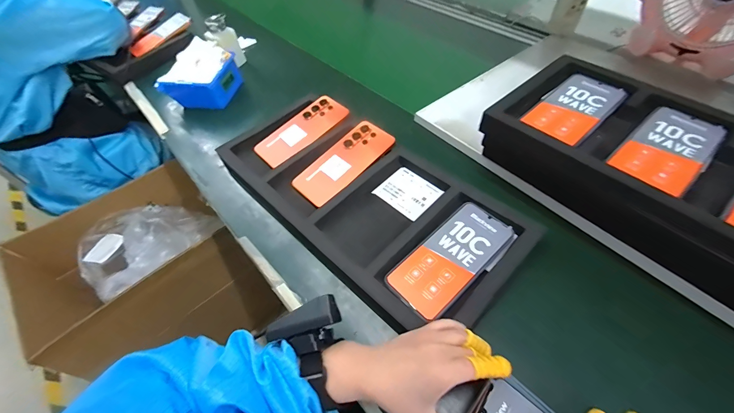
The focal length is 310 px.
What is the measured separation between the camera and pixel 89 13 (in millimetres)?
692

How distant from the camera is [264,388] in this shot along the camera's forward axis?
268mm

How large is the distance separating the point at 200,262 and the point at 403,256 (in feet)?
1.93

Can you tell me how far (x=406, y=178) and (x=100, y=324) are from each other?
711 mm

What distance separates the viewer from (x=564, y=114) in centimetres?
42.5

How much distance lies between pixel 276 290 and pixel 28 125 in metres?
0.78

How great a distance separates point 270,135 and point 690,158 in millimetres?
595

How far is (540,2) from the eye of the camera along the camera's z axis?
0.86 m

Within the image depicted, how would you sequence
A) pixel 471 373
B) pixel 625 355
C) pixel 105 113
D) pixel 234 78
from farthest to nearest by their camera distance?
pixel 105 113 → pixel 234 78 → pixel 625 355 → pixel 471 373

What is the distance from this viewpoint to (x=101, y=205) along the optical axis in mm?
856

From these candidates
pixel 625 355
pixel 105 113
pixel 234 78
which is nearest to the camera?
pixel 625 355

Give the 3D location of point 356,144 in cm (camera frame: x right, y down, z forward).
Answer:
(-1.7, -10.4, 52.1)

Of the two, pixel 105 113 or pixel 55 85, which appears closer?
pixel 55 85

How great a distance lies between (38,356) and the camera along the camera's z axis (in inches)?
23.44

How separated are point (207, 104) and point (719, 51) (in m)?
0.98

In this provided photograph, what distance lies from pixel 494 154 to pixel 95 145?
0.99 m

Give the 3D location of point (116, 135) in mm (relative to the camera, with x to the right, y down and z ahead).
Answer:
(-709, -200, 887)

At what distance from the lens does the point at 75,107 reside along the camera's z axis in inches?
32.18

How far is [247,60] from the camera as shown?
781 millimetres

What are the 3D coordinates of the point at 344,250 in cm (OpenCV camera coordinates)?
(-3.0, 5.9, 41.9)

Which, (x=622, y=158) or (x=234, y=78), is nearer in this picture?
(x=622, y=158)

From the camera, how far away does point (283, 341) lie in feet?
0.98

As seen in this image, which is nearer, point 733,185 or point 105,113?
point 733,185
